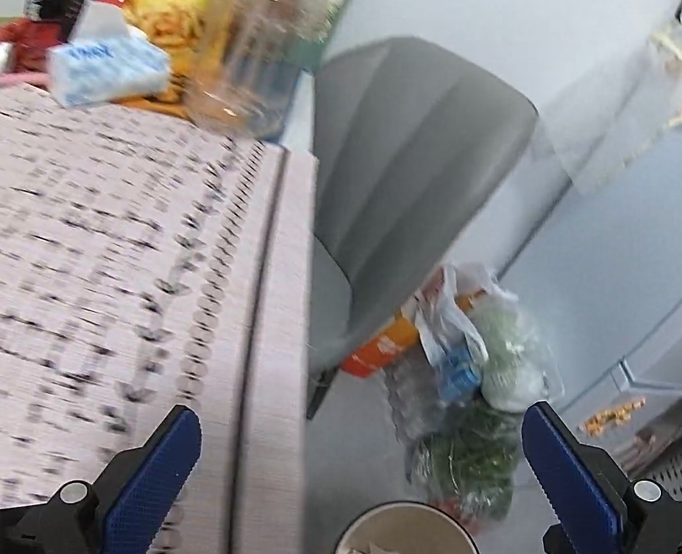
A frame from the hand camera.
<question>Point to the worktop. Format: JSON</question>
<answer>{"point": [30, 281]}</answer>
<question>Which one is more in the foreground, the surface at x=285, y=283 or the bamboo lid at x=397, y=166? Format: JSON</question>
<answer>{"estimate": null}</answer>
<question>How far is the surface at x=371, y=71 away from the surface at x=365, y=191 in centimeters? Format: JSON</question>
<answer>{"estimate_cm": 24.5}</answer>
